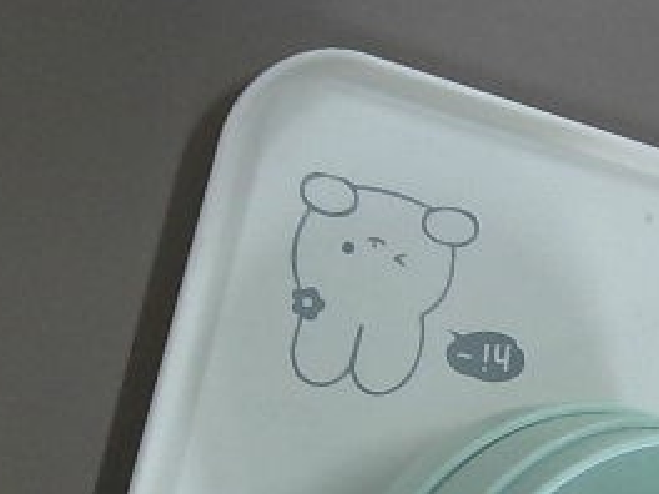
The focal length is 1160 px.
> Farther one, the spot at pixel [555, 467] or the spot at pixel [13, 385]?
the spot at pixel [13, 385]
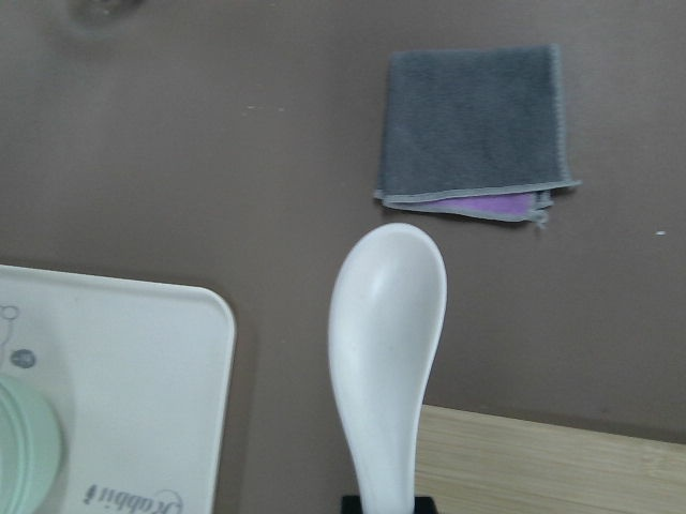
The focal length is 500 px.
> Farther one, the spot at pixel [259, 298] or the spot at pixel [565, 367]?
the spot at pixel [259, 298]
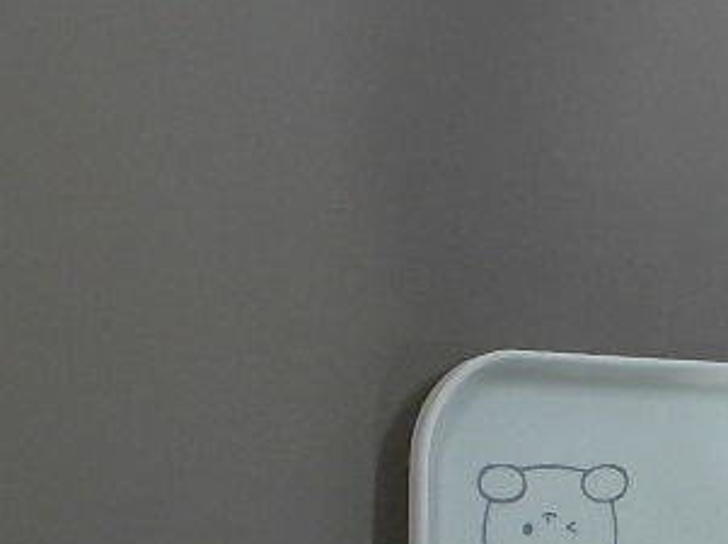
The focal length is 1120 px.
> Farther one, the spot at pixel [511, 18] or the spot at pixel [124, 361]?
the spot at pixel [511, 18]
